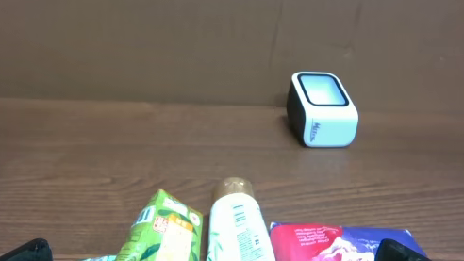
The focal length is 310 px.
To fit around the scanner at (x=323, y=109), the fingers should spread 0.115 metres.
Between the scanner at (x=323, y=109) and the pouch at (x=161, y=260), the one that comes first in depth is the pouch.
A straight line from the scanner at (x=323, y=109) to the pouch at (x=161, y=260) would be 0.355 metres long.
